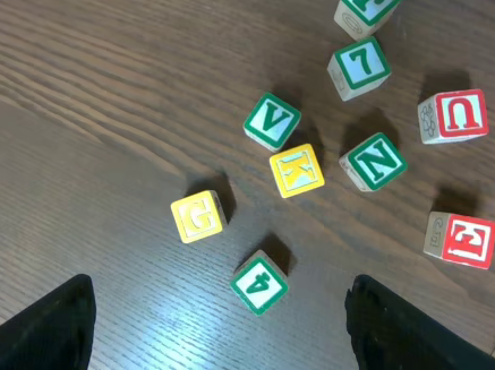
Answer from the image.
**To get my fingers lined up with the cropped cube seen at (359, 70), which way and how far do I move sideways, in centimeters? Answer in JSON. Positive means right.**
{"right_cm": 9.6}

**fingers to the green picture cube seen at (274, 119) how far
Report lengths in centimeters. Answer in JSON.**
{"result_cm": 17.6}

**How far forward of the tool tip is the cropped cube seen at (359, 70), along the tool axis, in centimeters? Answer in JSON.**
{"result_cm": 18.1}

